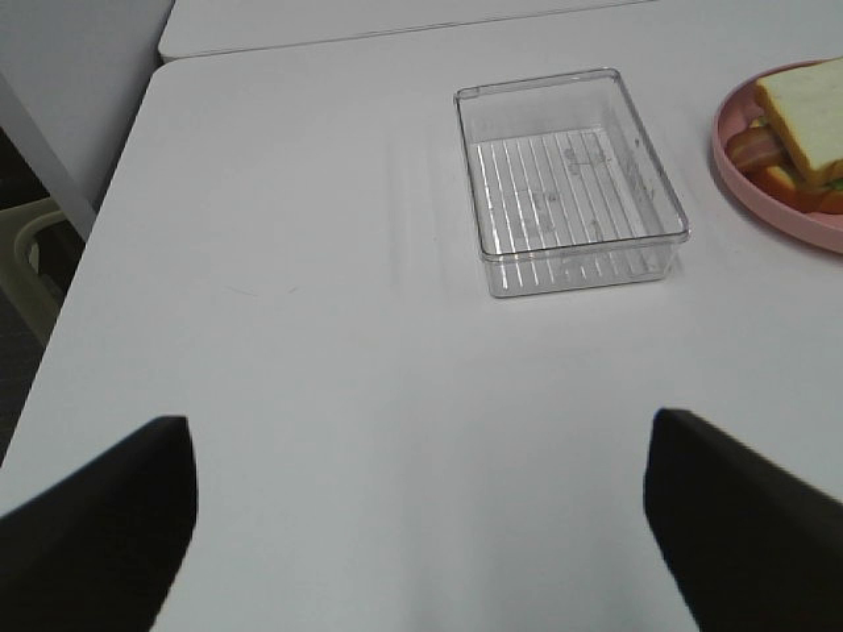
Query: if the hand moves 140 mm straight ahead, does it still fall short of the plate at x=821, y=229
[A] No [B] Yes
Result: B
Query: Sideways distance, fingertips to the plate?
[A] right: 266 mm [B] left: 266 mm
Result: A
